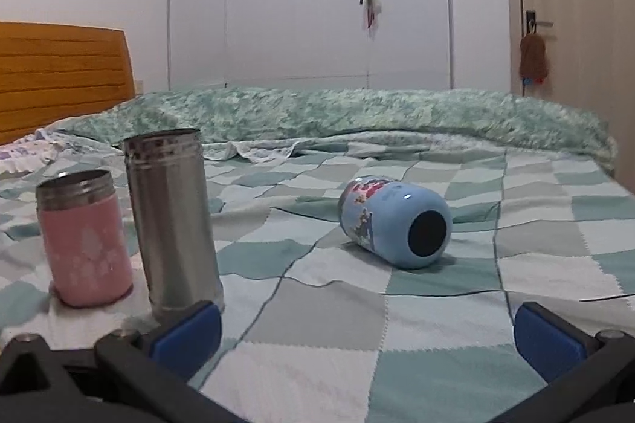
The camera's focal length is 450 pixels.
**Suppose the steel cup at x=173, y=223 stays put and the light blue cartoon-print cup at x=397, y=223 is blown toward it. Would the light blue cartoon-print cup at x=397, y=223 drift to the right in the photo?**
no

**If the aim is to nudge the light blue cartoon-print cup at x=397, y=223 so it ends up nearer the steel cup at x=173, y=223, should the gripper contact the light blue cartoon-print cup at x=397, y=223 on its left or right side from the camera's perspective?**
right

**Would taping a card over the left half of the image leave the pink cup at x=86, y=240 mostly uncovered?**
no

